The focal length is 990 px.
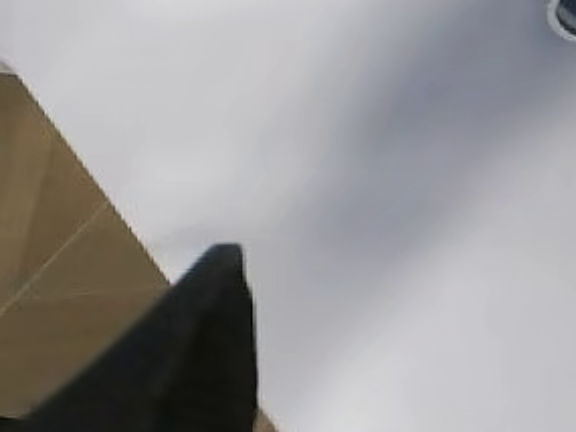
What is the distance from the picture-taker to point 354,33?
321 millimetres

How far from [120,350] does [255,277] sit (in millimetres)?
210

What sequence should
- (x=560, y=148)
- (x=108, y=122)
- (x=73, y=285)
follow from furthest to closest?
(x=73, y=285)
(x=108, y=122)
(x=560, y=148)

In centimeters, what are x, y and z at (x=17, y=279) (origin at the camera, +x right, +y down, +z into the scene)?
(-33.6, 7.6, 134.0)

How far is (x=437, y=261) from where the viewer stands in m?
0.28

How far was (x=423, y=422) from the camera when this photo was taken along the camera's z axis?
10.31 inches

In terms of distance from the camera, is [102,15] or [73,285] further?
[73,285]

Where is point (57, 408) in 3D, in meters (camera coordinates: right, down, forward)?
(-0.018, 0.015, 0.087)

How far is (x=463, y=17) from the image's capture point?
0.30 metres

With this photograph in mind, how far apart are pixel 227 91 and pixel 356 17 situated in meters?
0.05

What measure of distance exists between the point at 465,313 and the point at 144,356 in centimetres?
18.2

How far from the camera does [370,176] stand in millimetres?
297

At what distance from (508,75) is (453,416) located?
0.10 meters

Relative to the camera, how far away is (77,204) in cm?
133.1

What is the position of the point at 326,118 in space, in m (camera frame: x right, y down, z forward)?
(0.012, -0.031, 0.314)

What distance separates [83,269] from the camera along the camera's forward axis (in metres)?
1.29

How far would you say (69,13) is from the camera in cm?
39.5

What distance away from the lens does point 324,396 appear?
27.9cm

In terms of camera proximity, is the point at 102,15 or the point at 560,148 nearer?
the point at 560,148

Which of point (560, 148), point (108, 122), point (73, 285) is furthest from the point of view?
point (73, 285)

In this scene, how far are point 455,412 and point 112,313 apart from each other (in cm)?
101.9

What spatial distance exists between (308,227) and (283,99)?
4.8cm
